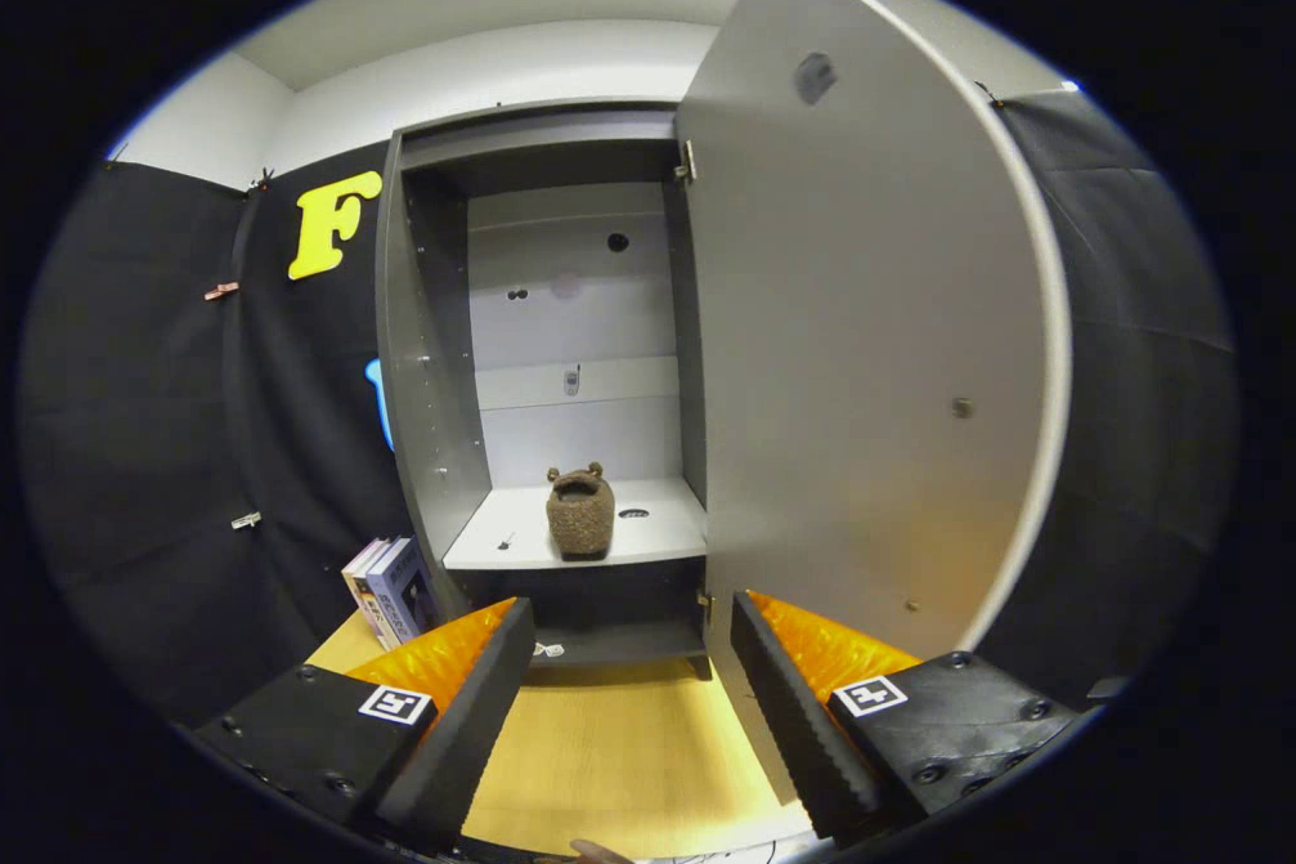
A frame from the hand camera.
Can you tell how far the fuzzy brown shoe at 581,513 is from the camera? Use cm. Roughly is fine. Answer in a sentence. The fuzzy brown shoe at 581,513 lies at roughly 47 centimetres from the camera.
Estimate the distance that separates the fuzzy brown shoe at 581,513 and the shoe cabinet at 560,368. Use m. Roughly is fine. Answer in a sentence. A straight line from the fuzzy brown shoe at 581,513 to the shoe cabinet at 560,368 would be 0.32 metres long.
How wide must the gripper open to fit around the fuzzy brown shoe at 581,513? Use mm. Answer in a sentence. The true width of the fuzzy brown shoe at 581,513 is 79 millimetres.
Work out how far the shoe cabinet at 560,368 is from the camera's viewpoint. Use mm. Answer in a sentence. From the lens, the shoe cabinet at 560,368 is about 690 millimetres away.
